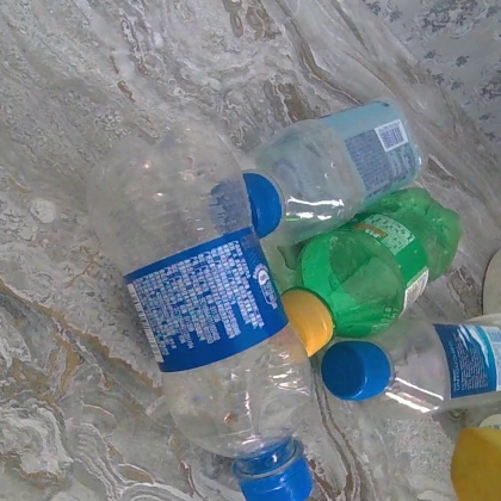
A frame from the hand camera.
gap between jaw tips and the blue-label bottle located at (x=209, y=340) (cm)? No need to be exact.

~8 centimeters

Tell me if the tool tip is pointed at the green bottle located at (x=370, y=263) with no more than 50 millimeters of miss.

no

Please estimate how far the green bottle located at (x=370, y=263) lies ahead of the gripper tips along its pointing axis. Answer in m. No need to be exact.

~0.14 meters

